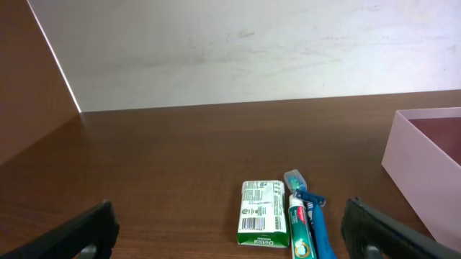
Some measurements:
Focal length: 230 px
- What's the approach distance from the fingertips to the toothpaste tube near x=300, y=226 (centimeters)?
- 11.4 cm.
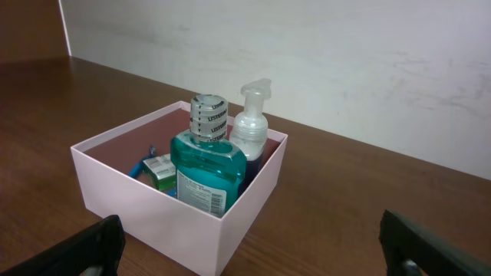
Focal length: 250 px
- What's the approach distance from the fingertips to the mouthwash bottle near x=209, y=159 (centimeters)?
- 12.0 cm.
